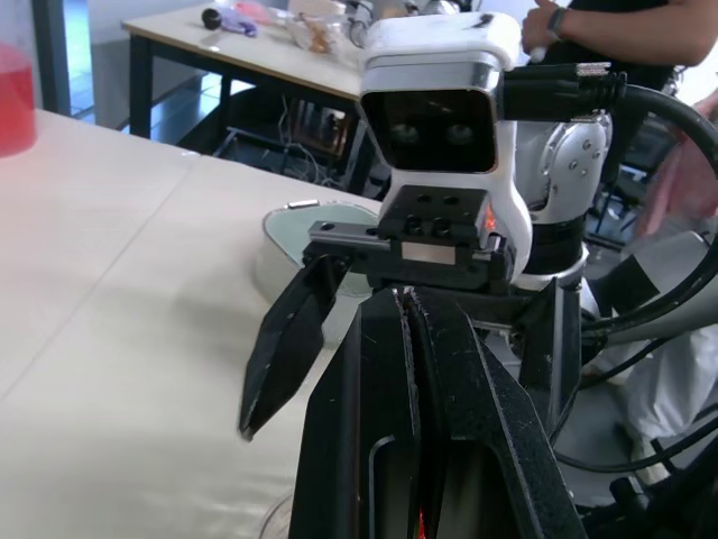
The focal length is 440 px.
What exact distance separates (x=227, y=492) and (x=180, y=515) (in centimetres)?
3.0

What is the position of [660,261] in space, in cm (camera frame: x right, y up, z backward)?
(21.0, 0.7, -31.0)

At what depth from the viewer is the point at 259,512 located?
0.281m

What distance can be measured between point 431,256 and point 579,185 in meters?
0.132

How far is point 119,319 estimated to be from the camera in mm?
375

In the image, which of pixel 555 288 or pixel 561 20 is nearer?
pixel 555 288

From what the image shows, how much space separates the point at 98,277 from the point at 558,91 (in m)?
0.416

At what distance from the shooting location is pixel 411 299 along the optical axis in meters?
0.083

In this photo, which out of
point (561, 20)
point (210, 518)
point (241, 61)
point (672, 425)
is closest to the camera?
point (210, 518)

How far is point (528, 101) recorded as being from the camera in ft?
0.413

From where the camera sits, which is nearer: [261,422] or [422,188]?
[261,422]

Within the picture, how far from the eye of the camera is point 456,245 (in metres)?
0.141

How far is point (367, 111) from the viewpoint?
0.139 meters

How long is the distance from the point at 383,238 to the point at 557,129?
121mm

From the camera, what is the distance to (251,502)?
0.285 m

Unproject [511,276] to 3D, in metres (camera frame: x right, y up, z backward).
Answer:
(0.054, -0.002, -0.160)

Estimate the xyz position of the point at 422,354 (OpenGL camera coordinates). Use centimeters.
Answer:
(1.0, -1.3, -7.0)

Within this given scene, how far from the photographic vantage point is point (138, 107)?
1.153 metres

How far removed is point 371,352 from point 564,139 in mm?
192

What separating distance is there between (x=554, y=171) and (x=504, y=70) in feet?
0.375

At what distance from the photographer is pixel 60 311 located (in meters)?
0.363

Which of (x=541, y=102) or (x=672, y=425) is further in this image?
(x=672, y=425)

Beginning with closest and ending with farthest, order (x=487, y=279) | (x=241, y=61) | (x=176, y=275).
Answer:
(x=487, y=279) → (x=176, y=275) → (x=241, y=61)
